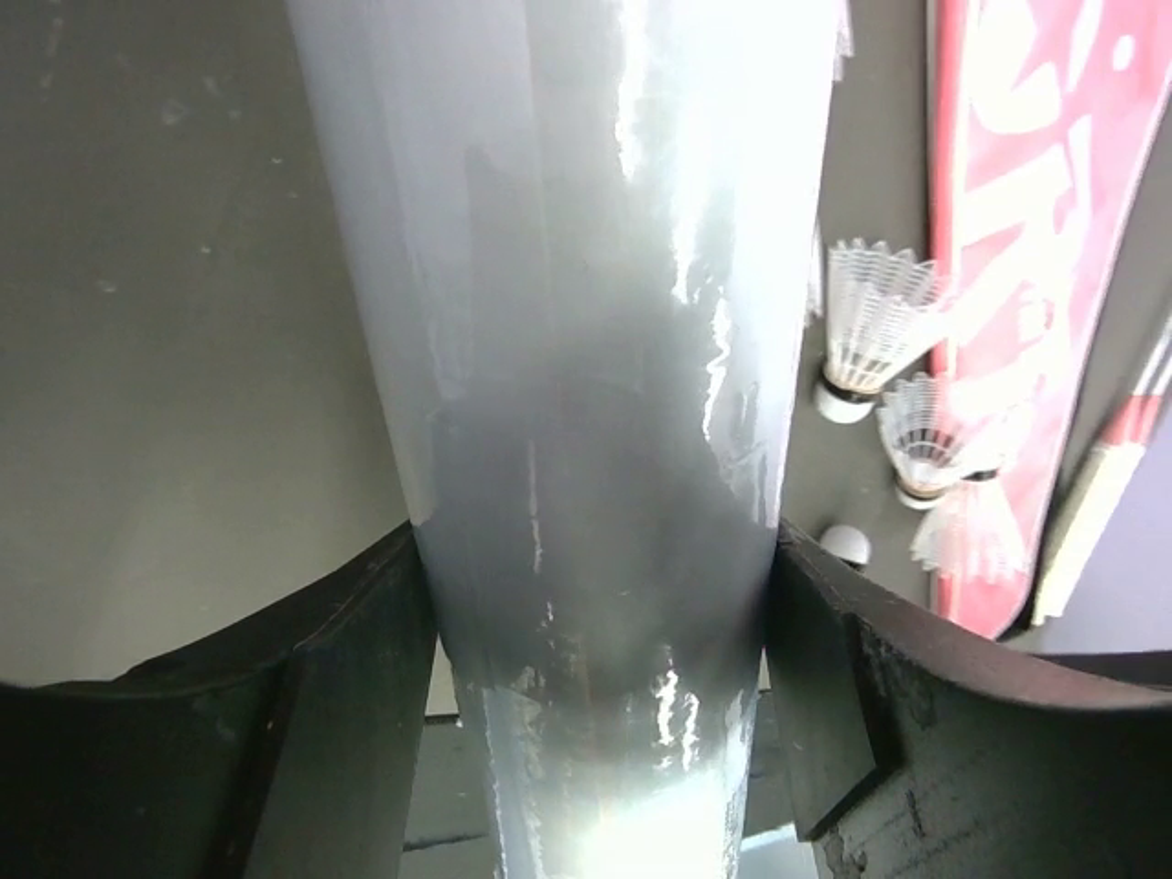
How far is the tube from me, looking through this camera? Use a full sentence. The tube has a depth from the camera of 71 mm.
I want to know how far the shuttlecock at column 885, row 297 is from the camera. Use a full sentence. The shuttlecock at column 885, row 297 has a depth from the camera of 282 mm.
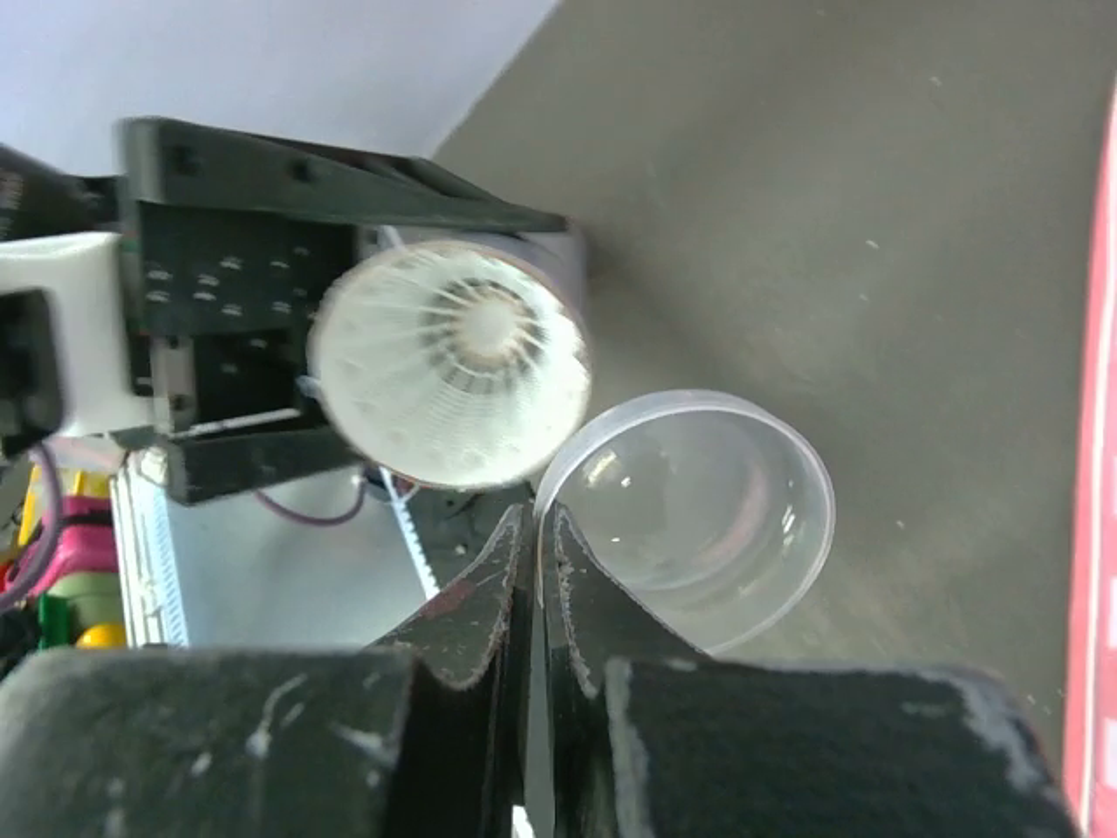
How far is the white shuttlecock from me, looking through this camera? Use a full sentence. The white shuttlecock has a depth from the camera of 193 mm.
